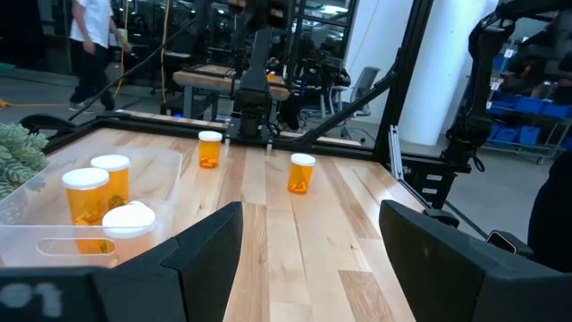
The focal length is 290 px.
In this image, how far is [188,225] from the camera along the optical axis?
400mm

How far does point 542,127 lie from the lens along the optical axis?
3711mm

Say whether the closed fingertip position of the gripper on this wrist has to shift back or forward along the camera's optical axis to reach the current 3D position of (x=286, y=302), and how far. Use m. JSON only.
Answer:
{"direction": "forward", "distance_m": 0.196}

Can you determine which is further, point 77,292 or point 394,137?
point 394,137

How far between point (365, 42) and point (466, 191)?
2.048m

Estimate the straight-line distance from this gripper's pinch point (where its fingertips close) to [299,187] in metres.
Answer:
0.439

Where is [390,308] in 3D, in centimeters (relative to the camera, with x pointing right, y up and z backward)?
(11.4, -16.1, -32.1)

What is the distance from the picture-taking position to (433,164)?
79.3cm

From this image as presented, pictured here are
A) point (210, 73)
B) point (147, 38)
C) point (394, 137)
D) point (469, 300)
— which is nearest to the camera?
point (469, 300)

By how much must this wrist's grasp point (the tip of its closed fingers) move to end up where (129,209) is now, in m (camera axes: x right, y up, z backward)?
(-0.170, -0.027, -0.179)

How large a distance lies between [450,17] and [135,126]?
3.421m

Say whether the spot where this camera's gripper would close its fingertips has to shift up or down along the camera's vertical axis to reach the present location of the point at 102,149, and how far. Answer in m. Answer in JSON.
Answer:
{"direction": "up", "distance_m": 0.048}

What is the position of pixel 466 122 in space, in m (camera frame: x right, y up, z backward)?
(0.457, 0.108, -0.739)

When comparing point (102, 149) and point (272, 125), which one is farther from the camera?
point (272, 125)

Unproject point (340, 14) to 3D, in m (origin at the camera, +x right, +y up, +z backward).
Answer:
(0.595, 1.687, -3.254)

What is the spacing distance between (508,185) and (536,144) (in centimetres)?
130.6

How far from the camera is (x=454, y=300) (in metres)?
0.065

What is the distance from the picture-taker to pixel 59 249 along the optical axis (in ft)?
0.846

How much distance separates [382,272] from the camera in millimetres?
376

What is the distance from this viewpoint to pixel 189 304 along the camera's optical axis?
64mm

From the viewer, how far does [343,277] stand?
1.165 feet

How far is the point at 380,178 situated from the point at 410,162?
5.87 inches

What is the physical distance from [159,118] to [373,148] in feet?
1.964

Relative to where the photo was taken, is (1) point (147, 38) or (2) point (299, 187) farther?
(1) point (147, 38)

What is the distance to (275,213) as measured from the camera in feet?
1.537

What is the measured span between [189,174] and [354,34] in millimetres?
3461

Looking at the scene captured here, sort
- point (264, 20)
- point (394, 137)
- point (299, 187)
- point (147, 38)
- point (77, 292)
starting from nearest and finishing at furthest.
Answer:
1. point (77, 292)
2. point (264, 20)
3. point (299, 187)
4. point (394, 137)
5. point (147, 38)
